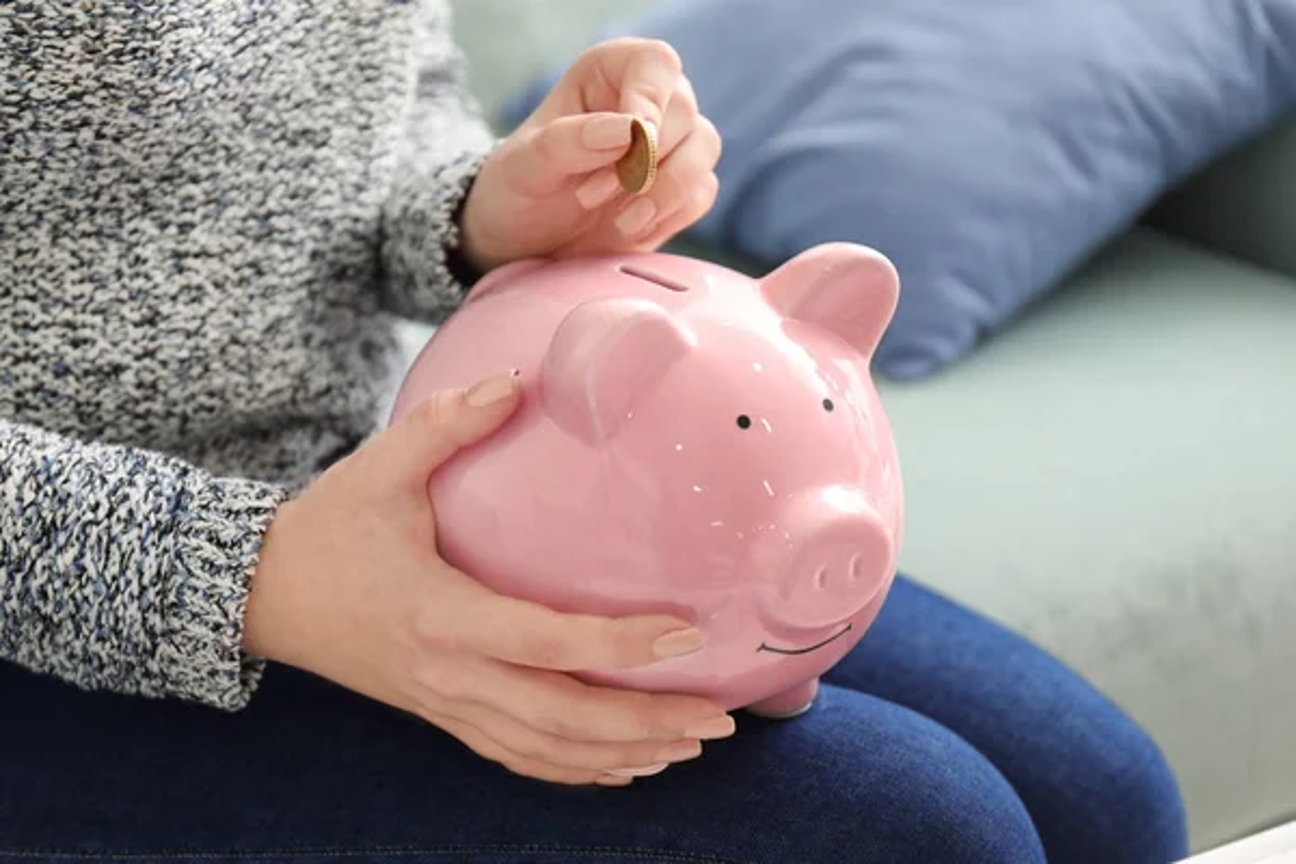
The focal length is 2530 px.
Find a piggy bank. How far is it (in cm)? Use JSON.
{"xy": [681, 456], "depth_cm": 80.5}
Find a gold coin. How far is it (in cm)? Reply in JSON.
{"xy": [638, 158], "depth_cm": 89.8}
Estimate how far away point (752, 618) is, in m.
0.815
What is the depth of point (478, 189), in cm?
97.6
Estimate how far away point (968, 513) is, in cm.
121.3
